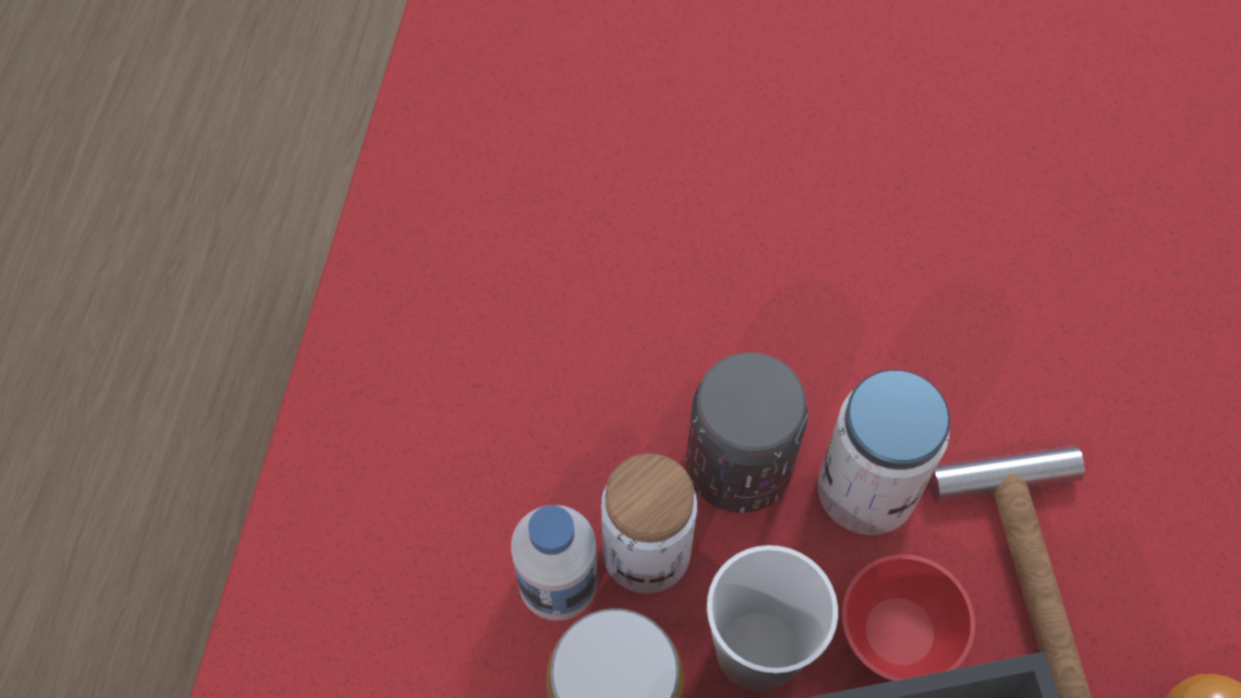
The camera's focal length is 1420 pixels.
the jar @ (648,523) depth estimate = 92.2 centimetres.
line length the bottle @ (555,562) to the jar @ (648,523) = 6.8 centimetres.
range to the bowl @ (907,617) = 101.5 centimetres.
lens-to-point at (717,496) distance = 103.1 centimetres.
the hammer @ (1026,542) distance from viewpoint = 101.9 centimetres.
